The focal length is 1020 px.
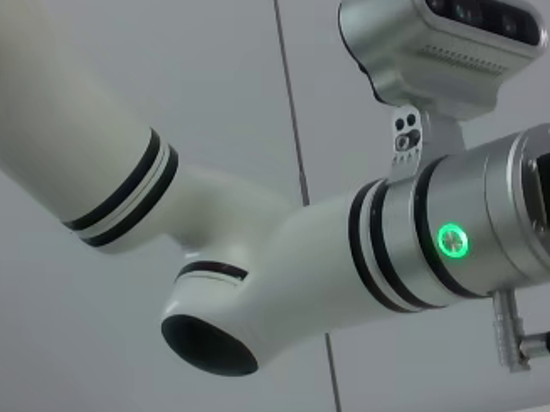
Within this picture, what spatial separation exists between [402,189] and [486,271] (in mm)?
51

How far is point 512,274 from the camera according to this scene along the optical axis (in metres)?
0.404

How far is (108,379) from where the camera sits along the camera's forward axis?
31.20 inches

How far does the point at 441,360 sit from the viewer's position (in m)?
0.811

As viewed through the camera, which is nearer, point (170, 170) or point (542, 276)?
point (542, 276)

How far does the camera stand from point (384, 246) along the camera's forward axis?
1.409 feet

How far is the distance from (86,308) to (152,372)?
7.1cm

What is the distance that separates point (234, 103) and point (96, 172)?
0.325 meters

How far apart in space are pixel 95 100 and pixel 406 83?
0.467ft

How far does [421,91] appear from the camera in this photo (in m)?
0.445

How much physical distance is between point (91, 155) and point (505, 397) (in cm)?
47.5

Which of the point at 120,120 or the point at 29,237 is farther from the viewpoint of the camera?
the point at 29,237

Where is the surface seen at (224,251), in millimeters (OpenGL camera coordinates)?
(-25, -22, -497)

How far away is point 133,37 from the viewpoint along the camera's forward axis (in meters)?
0.774

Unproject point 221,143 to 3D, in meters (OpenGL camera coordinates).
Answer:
(-0.041, 0.048, -0.783)

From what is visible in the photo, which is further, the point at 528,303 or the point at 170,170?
the point at 528,303

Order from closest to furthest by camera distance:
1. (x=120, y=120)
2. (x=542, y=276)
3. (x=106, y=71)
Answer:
(x=542, y=276) → (x=120, y=120) → (x=106, y=71)

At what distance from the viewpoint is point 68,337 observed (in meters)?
0.788

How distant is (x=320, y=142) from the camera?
0.793 meters

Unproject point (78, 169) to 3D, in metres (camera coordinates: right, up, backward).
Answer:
(-0.089, 0.017, -0.466)

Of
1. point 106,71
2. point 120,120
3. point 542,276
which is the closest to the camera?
point 542,276

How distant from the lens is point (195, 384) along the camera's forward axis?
0.800 metres

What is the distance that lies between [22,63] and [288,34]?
370mm
